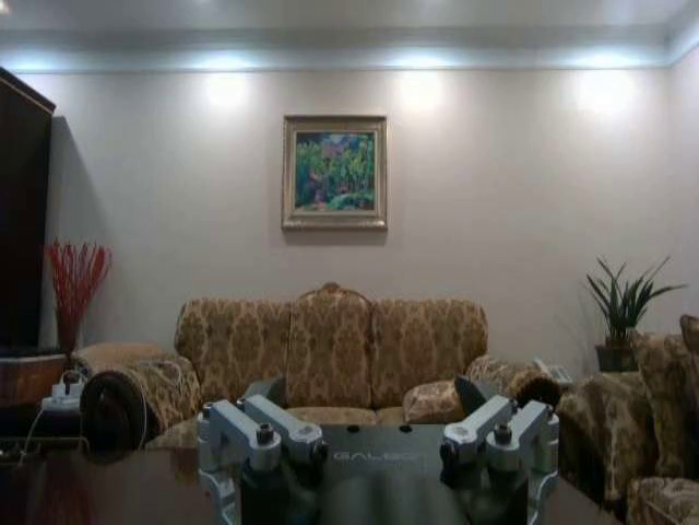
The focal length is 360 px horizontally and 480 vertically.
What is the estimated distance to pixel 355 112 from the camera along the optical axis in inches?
110.81

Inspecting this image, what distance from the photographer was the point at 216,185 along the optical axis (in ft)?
9.095

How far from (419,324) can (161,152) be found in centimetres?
223.3

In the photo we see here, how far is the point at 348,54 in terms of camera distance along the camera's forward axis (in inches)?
111.95

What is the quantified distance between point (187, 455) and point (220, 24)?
249.1 centimetres

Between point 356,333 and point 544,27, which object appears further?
point 544,27

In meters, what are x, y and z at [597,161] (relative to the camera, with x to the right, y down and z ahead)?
(1.921, -0.628, 2.753)

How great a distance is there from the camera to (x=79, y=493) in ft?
3.229

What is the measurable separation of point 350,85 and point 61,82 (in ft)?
7.669

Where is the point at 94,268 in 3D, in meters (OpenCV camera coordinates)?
(-1.943, 0.000, 2.655)

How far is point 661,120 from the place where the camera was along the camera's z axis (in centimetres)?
276.5

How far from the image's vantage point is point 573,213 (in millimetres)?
2724

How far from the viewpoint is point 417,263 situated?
8.900ft

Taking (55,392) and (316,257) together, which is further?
(316,257)

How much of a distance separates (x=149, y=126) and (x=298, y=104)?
1.203 m

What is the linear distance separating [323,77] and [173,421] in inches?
83.98

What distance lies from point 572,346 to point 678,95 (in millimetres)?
1678

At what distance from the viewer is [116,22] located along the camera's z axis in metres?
2.754

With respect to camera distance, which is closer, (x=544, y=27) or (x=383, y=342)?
(x=383, y=342)

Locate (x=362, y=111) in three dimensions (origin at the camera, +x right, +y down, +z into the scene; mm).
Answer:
(77, -937, 2817)

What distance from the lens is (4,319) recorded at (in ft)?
8.037
